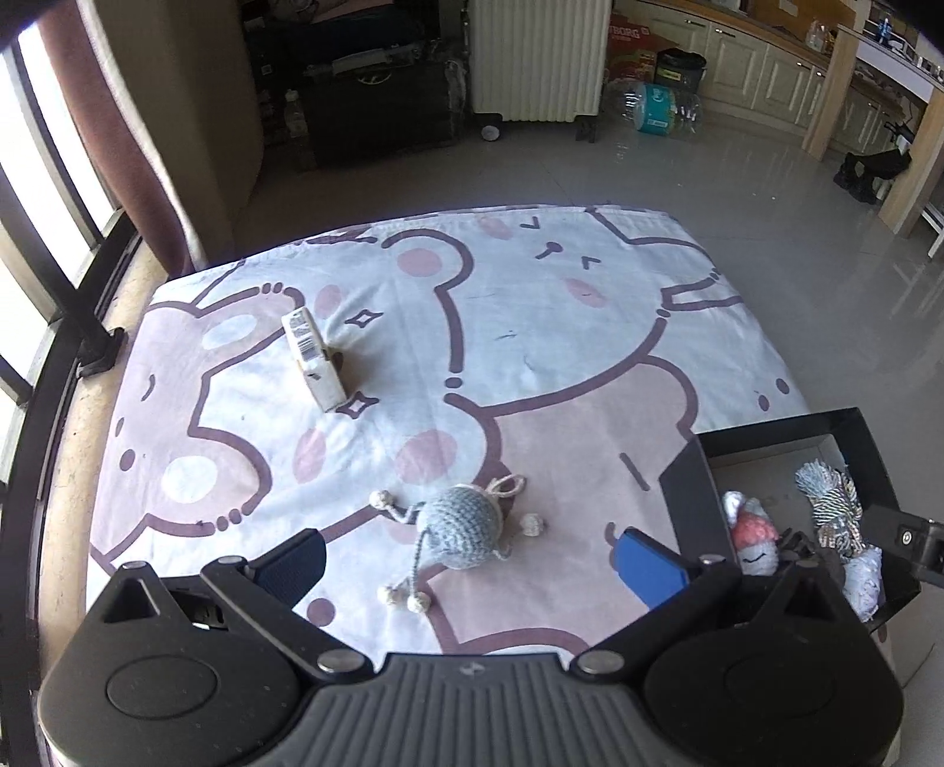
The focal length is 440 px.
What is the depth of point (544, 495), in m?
0.311
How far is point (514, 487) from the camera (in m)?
0.315
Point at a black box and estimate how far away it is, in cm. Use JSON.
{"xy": [688, 490], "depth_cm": 27.1}
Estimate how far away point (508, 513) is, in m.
0.305
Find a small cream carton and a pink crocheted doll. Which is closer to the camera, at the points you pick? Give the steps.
Small cream carton: pixel (313, 360), depth ≈ 31.0 cm
Pink crocheted doll: pixel (753, 540), depth ≈ 23.5 cm
Compare the depths: 23.5 < 31.0
Answer: pink crocheted doll
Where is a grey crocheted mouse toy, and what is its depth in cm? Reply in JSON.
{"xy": [466, 527], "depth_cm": 25.0}
